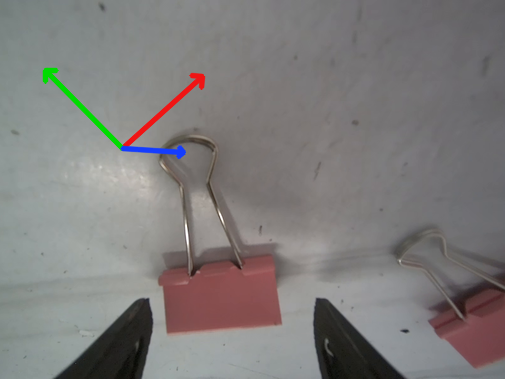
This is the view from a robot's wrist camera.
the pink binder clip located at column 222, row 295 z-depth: 0.09 metres
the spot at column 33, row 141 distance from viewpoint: 0.06 metres
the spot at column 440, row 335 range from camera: 0.12 metres
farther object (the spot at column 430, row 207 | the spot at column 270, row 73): the spot at column 430, row 207
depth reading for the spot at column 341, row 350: 0.08 metres
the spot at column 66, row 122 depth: 0.06 metres
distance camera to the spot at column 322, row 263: 0.10 metres
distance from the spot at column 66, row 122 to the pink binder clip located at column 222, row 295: 0.08 metres
